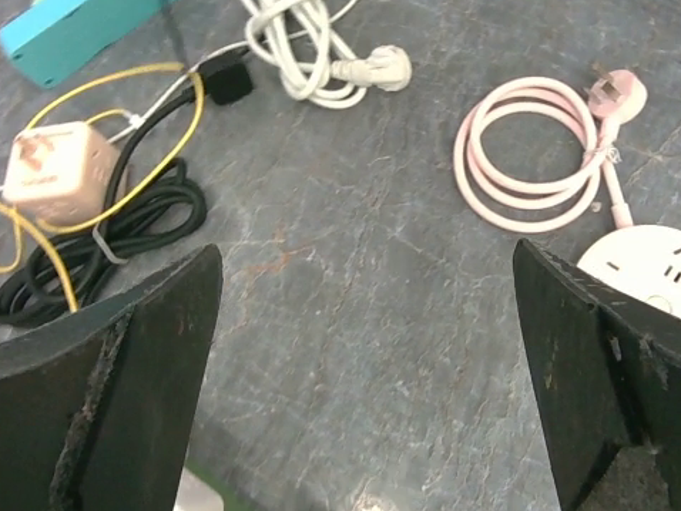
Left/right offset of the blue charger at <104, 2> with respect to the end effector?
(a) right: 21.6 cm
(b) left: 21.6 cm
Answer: (b)
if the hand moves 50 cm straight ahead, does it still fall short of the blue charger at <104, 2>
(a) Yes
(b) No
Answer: (b)
